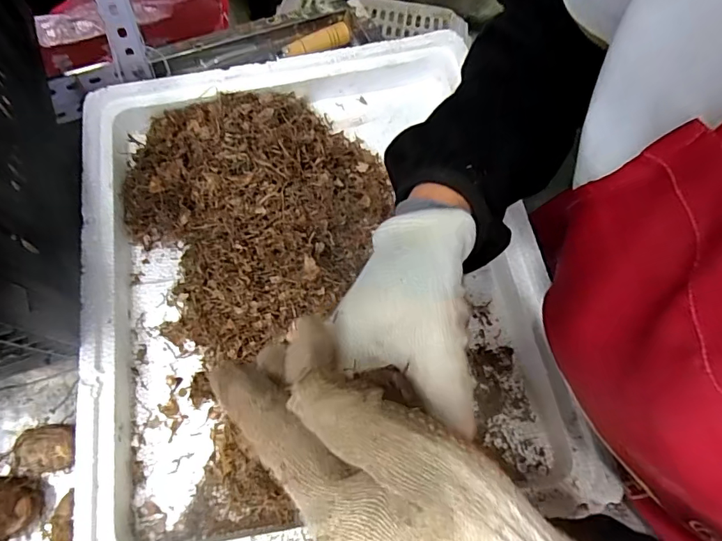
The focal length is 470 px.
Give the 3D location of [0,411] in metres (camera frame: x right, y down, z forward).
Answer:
(-0.309, 0.120, 0.374)

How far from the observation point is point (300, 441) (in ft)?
0.620

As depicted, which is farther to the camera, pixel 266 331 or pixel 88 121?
pixel 88 121

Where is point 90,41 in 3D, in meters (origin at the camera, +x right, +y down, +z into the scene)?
(-0.417, -0.353, 0.685)

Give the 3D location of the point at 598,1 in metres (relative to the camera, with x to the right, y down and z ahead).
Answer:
(0.126, -0.145, 0.270)

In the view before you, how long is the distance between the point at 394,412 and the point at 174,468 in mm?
252

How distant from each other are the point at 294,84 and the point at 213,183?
5.37 inches

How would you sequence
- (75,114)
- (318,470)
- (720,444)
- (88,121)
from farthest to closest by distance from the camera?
(75,114)
(88,121)
(720,444)
(318,470)

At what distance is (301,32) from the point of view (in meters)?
0.560

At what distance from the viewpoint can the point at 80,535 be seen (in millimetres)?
302

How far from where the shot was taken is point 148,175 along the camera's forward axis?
1.430 ft

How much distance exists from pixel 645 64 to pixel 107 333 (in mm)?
385

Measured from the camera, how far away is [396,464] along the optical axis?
178 millimetres

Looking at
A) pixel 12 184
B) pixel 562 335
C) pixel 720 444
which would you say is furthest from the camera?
pixel 12 184

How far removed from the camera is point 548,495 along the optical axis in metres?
0.344

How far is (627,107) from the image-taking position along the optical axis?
0.242m

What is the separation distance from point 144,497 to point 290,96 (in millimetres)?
382

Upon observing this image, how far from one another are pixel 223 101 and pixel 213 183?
0.090 m

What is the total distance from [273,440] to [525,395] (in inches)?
10.75

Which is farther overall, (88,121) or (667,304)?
(88,121)

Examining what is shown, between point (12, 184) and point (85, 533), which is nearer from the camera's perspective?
point (85, 533)

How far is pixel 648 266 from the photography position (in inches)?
8.85

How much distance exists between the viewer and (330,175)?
43.2 centimetres
